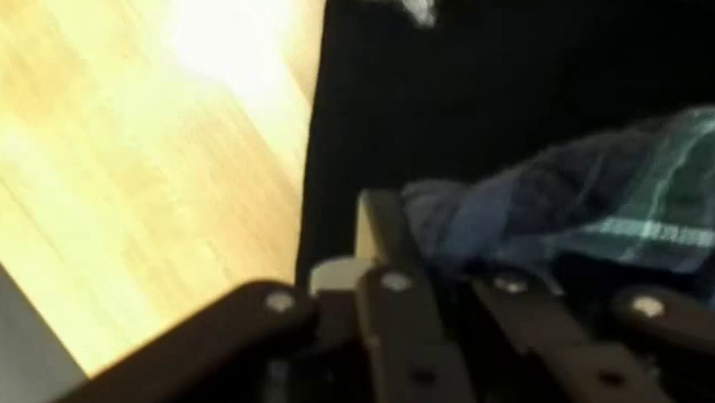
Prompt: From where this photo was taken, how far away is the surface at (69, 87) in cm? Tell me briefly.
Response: Depth: 33.3 cm.

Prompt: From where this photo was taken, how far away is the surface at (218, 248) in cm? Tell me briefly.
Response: Depth: 35.5 cm.

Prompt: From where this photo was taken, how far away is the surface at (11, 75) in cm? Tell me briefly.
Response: Depth: 33.8 cm.

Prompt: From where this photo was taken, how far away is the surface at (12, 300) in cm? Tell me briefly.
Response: Depth: 196.1 cm.

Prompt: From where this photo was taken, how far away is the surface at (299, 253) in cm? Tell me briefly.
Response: Depth: 33.5 cm.

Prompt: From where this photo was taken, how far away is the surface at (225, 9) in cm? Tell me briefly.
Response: Depth: 29.7 cm.

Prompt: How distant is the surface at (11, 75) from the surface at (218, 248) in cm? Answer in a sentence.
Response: I get 12.0 cm.

